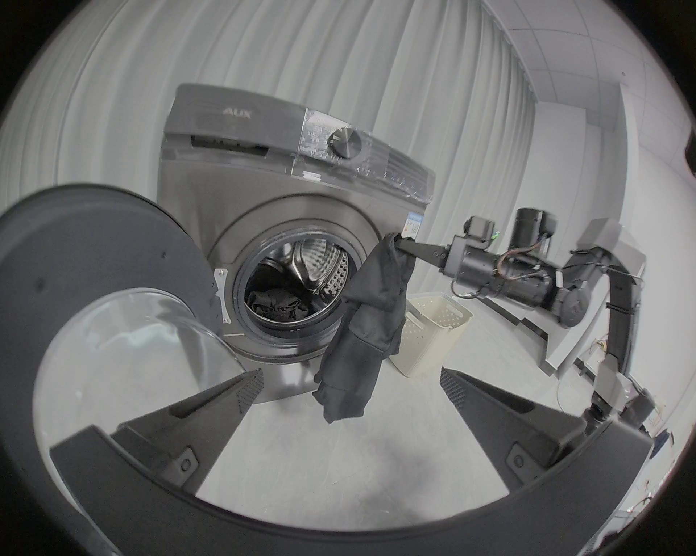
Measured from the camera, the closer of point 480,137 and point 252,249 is point 252,249.
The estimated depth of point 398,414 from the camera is 66 cm.
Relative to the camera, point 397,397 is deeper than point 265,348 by 29 cm.
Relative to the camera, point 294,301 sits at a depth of 62 cm.
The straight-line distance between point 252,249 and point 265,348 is 27 cm.
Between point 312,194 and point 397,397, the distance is 85 cm.
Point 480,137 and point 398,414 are 178 cm apart.
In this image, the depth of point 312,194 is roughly 33 cm.
